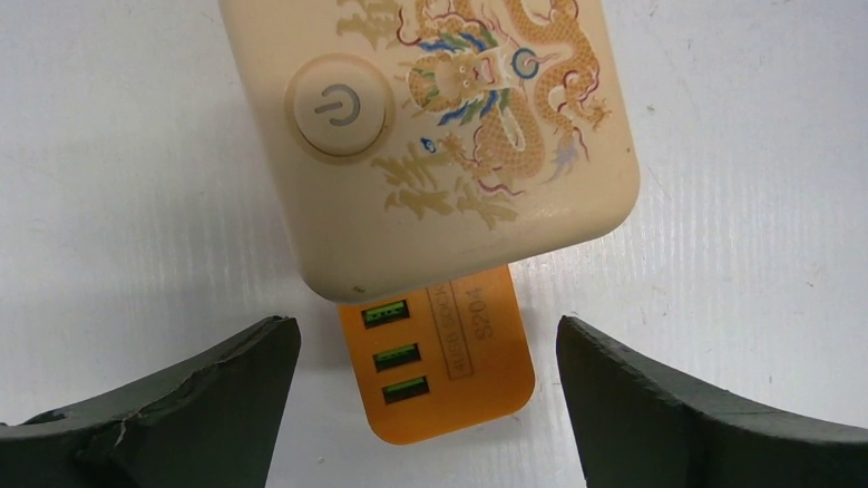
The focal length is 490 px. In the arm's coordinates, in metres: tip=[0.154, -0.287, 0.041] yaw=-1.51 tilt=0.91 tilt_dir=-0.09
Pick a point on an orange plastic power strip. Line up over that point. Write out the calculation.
Orange plastic power strip: pixel (441, 377)
Spot straight below the gripper: (424, 329)
Gap right in the picture ≈ 0.001 m
Gap up in the picture ≈ -0.012 m
Picture right, in the arm's axes = (cos(yaw), sin(yaw)) = (cos(-1.51), sin(-1.51)) = (0.061, -0.998)
Picture up, in the arm's axes = (-sin(yaw), cos(yaw)) = (0.998, 0.061)
Move = gap right × picture right + gap up × picture up = 0.001 × (0.061, -0.998) + (-0.012) × (0.998, 0.061) = (-0.012, -0.002) m
Target = tip + move = (0.154, -0.287) + (-0.012, -0.002) = (0.142, -0.289) m
Distance to move = √((-0.012)² + (-0.002)²) = 0.012 m
Lined up to begin with (within 0.02 m)? 0.012 < 0.02, so yes
